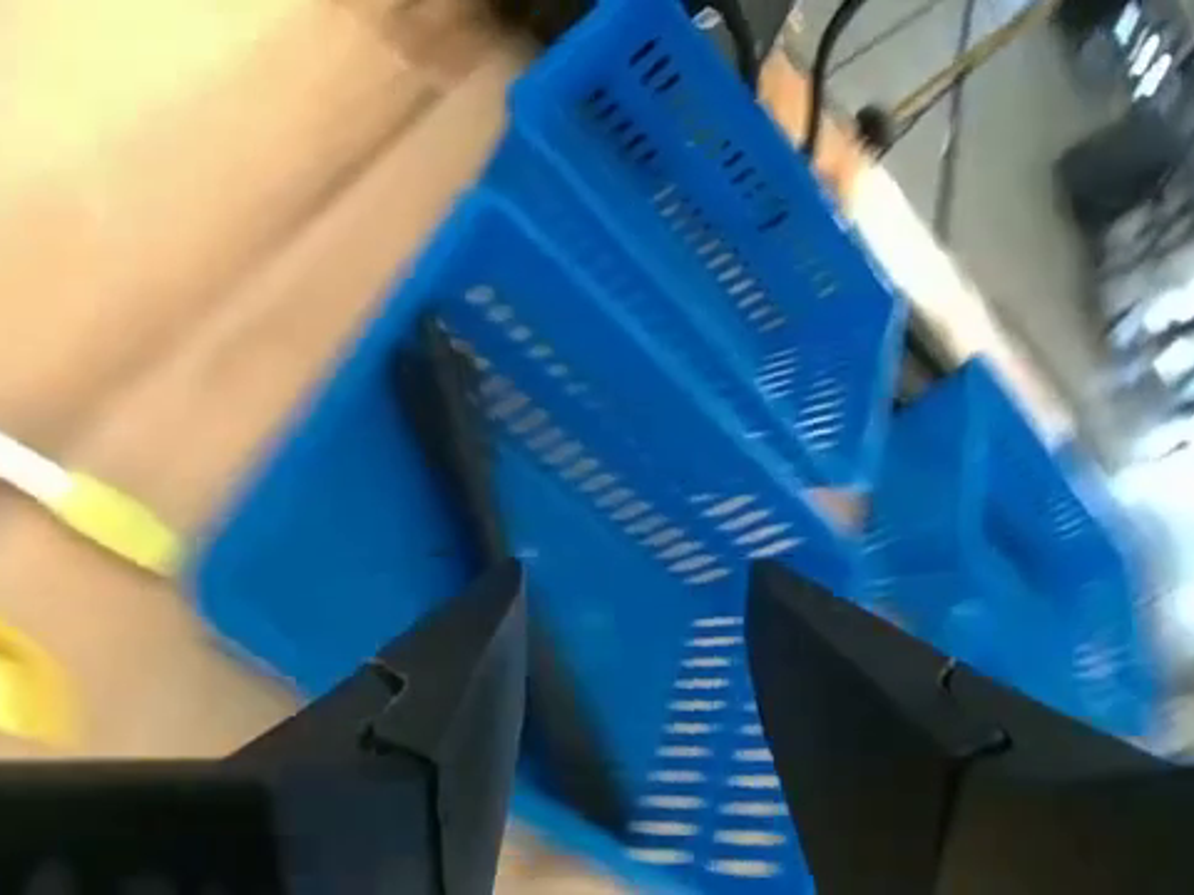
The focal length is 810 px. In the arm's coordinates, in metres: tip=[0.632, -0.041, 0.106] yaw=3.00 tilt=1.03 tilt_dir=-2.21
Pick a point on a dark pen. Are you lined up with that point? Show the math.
Dark pen: pixel (481, 508)
Going straight down, the gripper lands at: (332, 704)
Error right in the image ≈ 0.026 m
Error up in the image ≈ 0.050 m
Image right, in the arm's axes = (cos(yaw), sin(yaw)) = (cos(3.00), sin(3.00)) = (-0.990, 0.141)
Image up, in the arm's axes = (-sin(yaw), cos(yaw)) = (-0.141, -0.990)
Move = error right * image right + error up * image up = 0.026 * (-0.990, 0.141) + 0.050 * (-0.141, -0.990) = (-0.033, -0.046) m
Target = tip + move = (0.632, -0.041) + (-0.033, -0.046) = (0.599, -0.087) m
Length of the move = sqrt((-0.033)^2 + (-0.046)^2) = 0.057 m
Lined up (within 0.02 m)? 0.057 >= 0.02, so no
